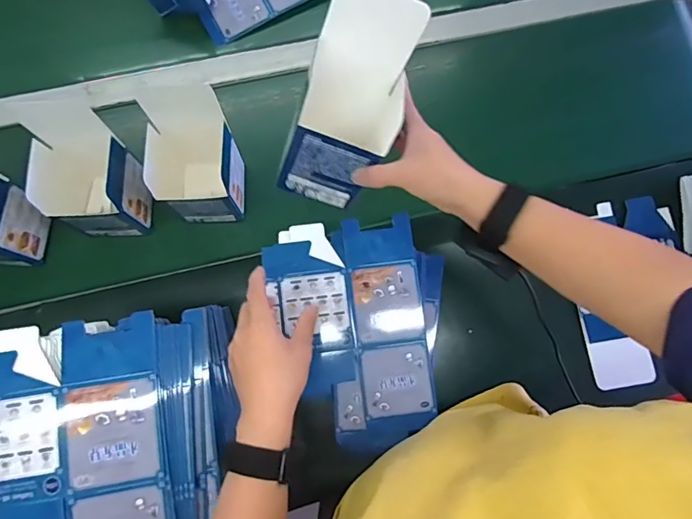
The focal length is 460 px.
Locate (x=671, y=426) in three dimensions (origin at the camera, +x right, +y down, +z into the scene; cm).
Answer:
(16.4, 8.5, 23.1)

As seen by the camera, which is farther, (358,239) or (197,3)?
(197,3)

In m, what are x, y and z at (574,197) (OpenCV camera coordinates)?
(0.313, -0.086, 0.628)

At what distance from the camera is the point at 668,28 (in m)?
0.709

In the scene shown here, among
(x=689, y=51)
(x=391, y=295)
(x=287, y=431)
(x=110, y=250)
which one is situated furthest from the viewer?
(x=689, y=51)

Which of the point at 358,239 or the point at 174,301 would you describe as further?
the point at 174,301

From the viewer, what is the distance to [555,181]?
3.253 ft

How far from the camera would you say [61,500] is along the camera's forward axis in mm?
382

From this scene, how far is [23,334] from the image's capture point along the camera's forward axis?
16.05 inches

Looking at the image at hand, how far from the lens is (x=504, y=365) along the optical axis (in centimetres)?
60.5

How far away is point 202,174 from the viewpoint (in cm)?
61.8

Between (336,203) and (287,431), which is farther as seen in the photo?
(336,203)

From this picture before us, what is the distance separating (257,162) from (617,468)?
0.520m

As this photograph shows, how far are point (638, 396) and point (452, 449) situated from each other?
1.233 ft

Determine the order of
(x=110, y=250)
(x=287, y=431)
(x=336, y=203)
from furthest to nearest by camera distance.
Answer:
(x=110, y=250), (x=336, y=203), (x=287, y=431)

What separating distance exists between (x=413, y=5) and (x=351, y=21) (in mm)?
53

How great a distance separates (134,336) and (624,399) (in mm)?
569

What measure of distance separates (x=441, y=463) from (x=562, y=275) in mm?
187

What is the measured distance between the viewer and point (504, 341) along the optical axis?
0.608 m

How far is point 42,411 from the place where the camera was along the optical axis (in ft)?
1.292

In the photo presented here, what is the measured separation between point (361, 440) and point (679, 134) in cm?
69.9

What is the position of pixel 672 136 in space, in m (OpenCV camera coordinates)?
(0.535, -0.201, 0.749)

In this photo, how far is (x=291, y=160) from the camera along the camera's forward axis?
43.3cm
